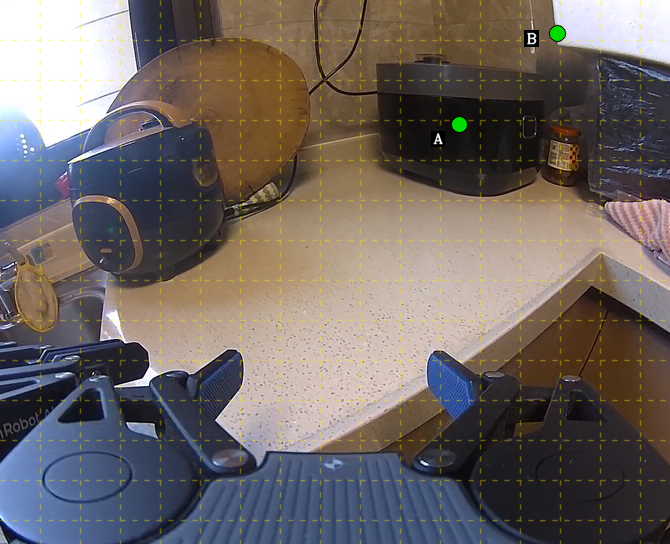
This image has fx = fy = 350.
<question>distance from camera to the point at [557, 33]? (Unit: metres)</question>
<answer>0.374 meters</answer>
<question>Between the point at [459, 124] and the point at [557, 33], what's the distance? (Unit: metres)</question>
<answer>0.245 meters</answer>
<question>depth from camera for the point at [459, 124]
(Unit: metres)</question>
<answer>0.510 meters</answer>
